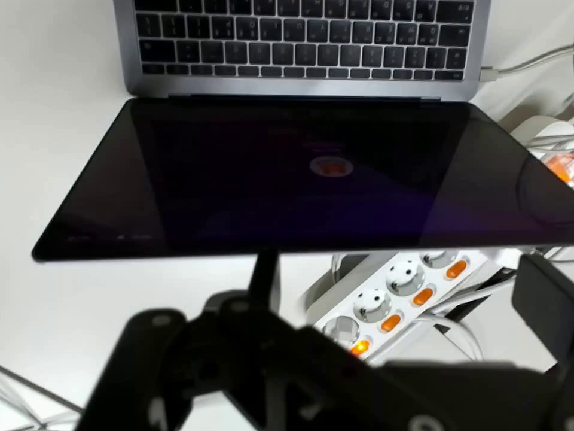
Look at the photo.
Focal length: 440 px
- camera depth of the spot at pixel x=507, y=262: 40.3 cm.
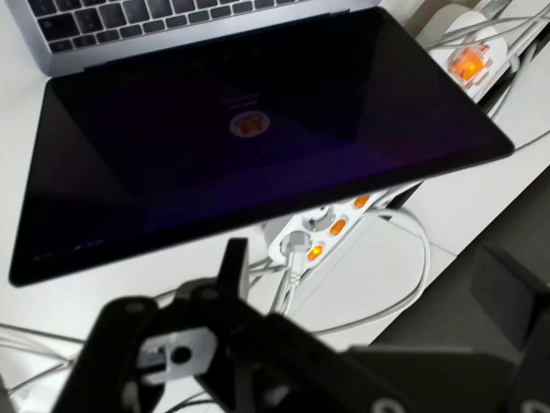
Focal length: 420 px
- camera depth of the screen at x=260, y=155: 27.2 cm.
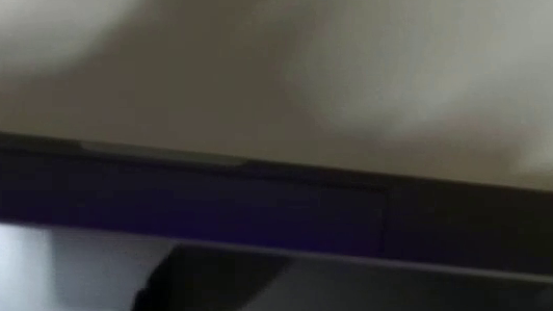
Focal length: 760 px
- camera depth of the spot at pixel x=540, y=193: 22.9 cm.
